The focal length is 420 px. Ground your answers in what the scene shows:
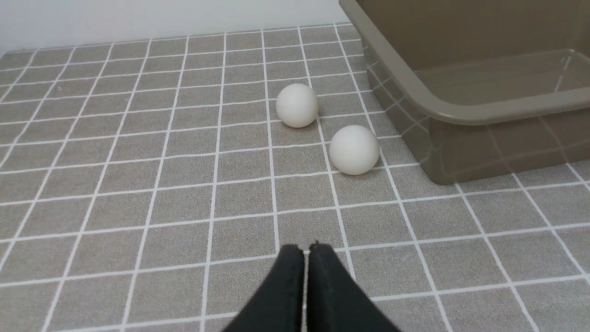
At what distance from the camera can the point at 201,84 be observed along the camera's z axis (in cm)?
45.1

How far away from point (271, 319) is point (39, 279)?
0.853 feet

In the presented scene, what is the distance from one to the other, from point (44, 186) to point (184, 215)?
0.409 feet

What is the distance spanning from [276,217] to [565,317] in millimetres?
191

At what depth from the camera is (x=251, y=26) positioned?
547 millimetres

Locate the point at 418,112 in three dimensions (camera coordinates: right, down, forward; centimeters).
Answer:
(8.8, -4.2, 30.2)

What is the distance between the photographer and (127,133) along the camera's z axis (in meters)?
0.390

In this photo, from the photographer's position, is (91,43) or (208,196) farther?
(91,43)

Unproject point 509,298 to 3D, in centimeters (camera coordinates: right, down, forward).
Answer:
(12.9, 7.7, 25.4)

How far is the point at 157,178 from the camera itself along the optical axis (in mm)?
343

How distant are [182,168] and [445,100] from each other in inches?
10.04

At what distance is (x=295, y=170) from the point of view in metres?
0.346

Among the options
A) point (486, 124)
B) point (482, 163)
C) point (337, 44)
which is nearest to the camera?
point (486, 124)

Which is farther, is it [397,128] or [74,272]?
[397,128]

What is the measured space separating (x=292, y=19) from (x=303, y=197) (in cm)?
31.5

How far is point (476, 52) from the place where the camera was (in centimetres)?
45.2

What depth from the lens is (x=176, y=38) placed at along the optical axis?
0.536m

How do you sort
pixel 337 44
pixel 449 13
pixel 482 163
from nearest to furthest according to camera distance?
pixel 482 163, pixel 449 13, pixel 337 44

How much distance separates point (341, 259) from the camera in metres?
0.279

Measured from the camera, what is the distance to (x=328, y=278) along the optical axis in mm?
93

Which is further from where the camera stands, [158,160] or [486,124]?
[158,160]

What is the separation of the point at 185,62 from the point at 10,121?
0.614ft

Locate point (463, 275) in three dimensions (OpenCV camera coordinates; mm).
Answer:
(106, 67, 267)
